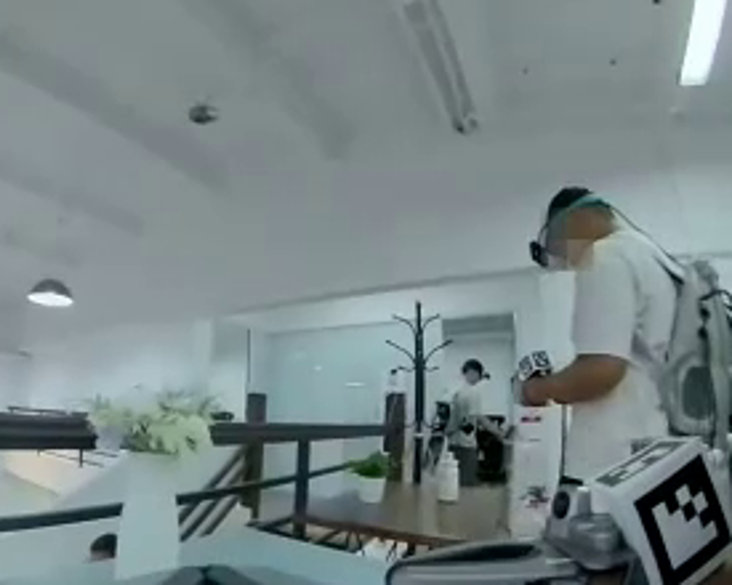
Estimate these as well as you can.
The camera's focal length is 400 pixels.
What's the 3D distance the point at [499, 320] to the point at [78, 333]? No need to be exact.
568 cm
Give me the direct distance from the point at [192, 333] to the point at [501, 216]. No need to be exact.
318 cm
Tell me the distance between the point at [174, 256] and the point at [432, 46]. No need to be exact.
341 cm
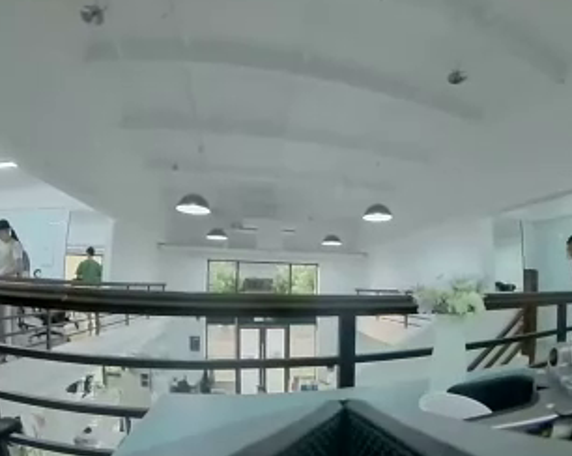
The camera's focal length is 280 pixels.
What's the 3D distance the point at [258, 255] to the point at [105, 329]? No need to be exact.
342 cm
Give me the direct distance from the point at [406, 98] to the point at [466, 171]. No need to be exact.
163 cm
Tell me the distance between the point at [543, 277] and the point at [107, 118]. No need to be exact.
762 cm
